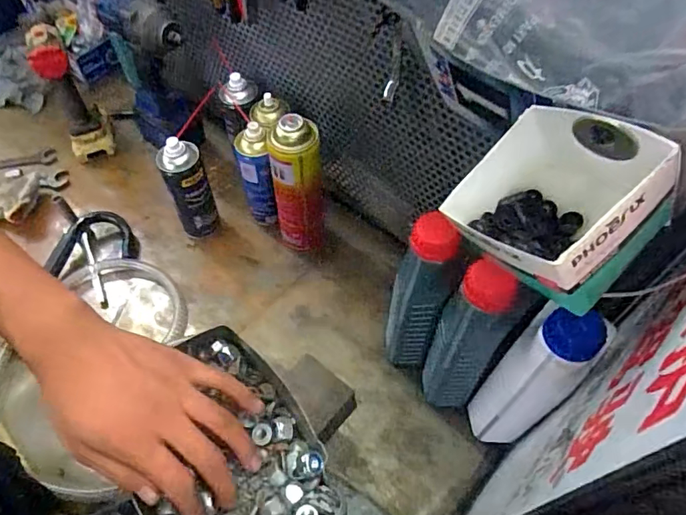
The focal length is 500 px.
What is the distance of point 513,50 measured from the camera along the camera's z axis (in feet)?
1.013

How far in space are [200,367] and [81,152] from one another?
2.311 feet

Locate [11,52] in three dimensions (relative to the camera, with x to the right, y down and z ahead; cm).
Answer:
(-72.2, -44.6, 102.9)

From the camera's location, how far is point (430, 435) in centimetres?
65.3

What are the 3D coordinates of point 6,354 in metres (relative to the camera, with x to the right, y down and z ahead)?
(-0.486, 0.140, 0.677)

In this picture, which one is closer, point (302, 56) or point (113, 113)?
point (302, 56)

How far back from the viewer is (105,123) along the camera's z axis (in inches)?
35.85

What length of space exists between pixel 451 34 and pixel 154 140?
74.7 centimetres

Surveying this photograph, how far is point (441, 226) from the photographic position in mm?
486

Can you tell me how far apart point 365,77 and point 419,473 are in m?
0.506

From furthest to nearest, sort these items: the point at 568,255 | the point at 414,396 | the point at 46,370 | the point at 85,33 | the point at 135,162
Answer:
the point at 85,33, the point at 135,162, the point at 414,396, the point at 46,370, the point at 568,255

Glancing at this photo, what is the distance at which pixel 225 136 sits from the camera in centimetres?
87.3

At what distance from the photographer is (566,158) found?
0.367 metres

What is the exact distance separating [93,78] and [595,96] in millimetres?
1010

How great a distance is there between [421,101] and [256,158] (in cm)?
24.1

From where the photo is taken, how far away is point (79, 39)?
1.027m

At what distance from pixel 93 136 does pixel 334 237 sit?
48.8cm

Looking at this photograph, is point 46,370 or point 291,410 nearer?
point 46,370

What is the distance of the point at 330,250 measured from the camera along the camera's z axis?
0.811 meters

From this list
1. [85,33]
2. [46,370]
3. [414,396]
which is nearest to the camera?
[46,370]

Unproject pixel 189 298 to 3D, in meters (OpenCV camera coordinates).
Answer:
(-0.234, 0.063, 0.737)

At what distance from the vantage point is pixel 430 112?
0.624 metres

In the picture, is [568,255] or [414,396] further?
[414,396]
